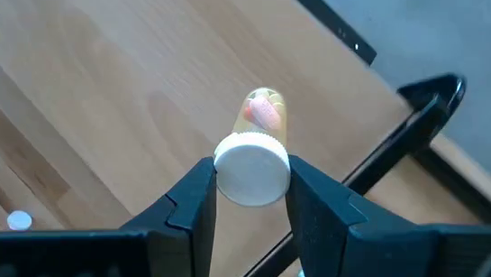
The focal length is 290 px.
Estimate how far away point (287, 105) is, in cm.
20.9
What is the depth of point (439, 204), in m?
0.329
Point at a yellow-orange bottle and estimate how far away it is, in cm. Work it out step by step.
Pixel: (251, 158)
Opposite edges: (215, 149), (284, 145)
Size in pixels = sqrt((284 - 215)^2 + (149 - 145)^2) = 69 px
Actual size ≈ 2.3 cm
Depth = focal length * actual size / size in pixels = 290 * 2.3 / 69 = 9.7 cm
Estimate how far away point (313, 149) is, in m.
0.205
